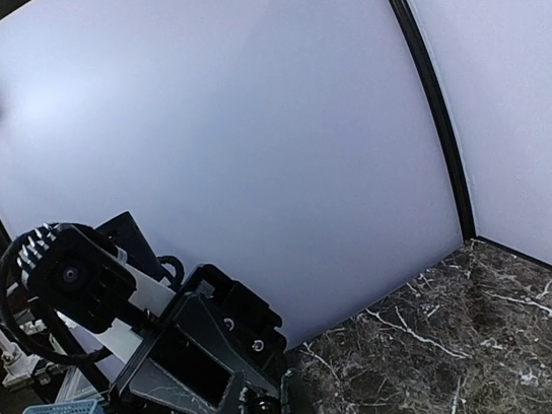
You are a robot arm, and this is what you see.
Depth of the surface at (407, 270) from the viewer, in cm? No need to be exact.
roughly 83 cm
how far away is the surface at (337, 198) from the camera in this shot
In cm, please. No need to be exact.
roughly 75 cm
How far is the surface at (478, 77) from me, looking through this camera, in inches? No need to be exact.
roughly 24 in
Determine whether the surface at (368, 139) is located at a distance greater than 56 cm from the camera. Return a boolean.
true
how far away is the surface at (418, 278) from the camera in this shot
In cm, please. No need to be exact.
roughly 78 cm
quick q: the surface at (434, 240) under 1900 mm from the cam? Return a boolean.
true
